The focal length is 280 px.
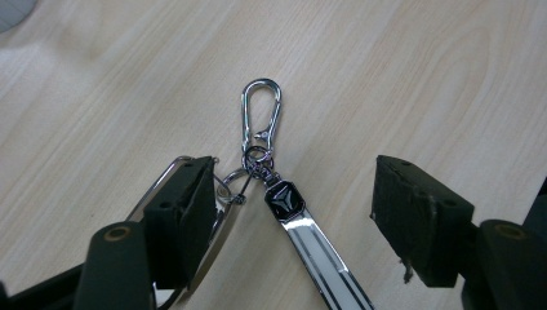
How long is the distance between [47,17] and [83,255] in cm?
14.0

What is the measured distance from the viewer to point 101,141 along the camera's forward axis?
0.493 feet

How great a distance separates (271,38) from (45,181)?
0.474 feet

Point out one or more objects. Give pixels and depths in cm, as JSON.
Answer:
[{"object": "keychain", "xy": [278, 194], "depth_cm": 13.5}]

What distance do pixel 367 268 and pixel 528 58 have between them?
14.3cm

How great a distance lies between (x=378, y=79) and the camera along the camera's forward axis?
15.2 centimetres

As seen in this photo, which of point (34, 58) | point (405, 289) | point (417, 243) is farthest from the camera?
point (34, 58)

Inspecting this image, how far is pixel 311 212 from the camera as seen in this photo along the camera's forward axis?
140 millimetres

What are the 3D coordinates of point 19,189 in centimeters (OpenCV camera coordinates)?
(-13.4, 1.8, 14.7)

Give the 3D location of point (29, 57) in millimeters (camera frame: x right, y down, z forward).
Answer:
(-142, -57, 161)

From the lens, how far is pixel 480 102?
0.485 ft

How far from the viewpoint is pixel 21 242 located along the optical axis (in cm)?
14.2

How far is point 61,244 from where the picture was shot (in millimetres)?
141

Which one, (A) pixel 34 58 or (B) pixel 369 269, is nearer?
(B) pixel 369 269

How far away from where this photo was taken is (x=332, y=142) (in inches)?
5.77

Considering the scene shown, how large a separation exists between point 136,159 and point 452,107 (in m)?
0.170

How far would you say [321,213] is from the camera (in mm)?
140

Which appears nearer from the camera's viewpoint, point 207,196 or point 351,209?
point 207,196
